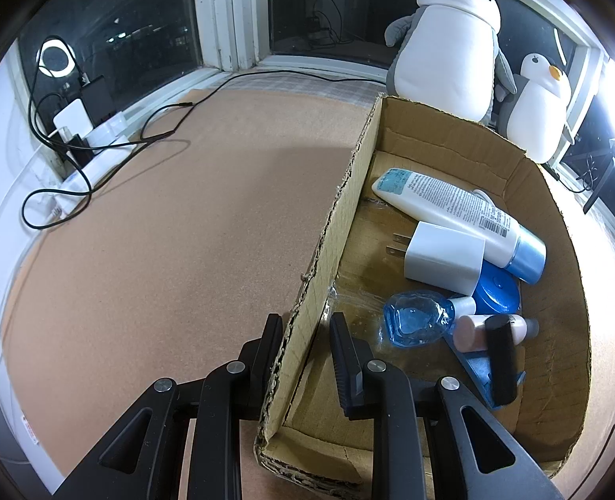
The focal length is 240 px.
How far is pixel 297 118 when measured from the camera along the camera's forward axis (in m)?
0.265

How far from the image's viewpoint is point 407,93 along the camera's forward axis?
287 mm

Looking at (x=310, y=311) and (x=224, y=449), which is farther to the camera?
(x=310, y=311)

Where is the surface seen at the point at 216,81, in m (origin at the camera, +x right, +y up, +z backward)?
(-0.183, 0.343, -0.378)

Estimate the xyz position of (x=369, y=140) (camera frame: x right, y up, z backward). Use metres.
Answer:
(0.045, 0.079, -0.159)

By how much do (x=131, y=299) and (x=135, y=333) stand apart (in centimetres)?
2.6

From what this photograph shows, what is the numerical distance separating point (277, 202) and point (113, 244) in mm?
149

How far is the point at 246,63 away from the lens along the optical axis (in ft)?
1.344

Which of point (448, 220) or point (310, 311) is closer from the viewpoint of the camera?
point (310, 311)

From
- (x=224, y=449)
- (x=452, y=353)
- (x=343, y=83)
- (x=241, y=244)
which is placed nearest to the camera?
(x=224, y=449)

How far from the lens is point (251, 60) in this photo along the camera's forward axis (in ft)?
1.347

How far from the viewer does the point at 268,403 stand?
63 mm

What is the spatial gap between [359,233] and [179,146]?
22.7cm

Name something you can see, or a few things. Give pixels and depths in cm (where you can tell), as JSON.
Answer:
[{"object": "small pink bottle", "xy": [473, 331], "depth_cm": 9.5}, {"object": "power strip", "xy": [105, 163]}, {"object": "white lotion bottle", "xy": [449, 204], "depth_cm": 14.3}, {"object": "clear blue bottle", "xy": [414, 321]}, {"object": "white charger plug", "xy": [445, 258], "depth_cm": 12.0}, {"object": "tabletop", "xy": [173, 232], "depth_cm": 16.8}]

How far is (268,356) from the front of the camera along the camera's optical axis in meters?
0.081

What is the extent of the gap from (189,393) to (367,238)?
0.140 metres

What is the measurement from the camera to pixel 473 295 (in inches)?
4.80

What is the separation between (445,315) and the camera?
0.365 ft
